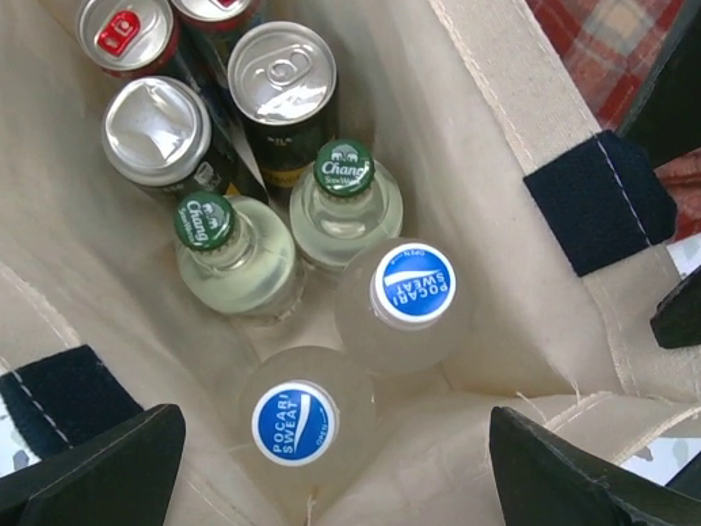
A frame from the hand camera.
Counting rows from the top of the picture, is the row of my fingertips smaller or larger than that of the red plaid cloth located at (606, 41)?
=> larger
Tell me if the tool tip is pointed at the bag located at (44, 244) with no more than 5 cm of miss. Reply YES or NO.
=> NO
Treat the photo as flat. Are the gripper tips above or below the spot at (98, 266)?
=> below
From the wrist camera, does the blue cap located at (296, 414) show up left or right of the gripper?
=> left
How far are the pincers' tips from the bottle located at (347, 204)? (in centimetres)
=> 12.6 cm
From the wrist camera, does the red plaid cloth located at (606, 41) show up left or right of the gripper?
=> right
